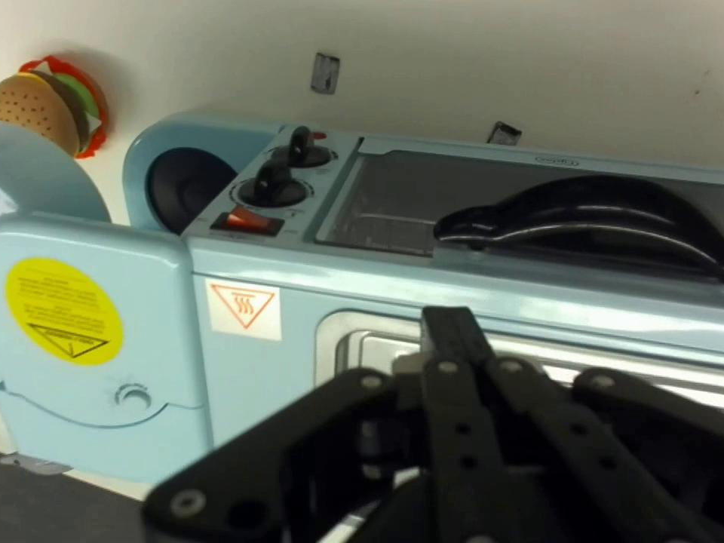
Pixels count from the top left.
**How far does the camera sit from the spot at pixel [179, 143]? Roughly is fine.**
It's about 38 cm away.

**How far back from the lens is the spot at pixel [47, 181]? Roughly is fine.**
I'd say 27 cm.

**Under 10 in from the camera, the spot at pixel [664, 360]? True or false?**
True

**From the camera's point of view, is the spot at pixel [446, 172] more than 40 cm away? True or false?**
False

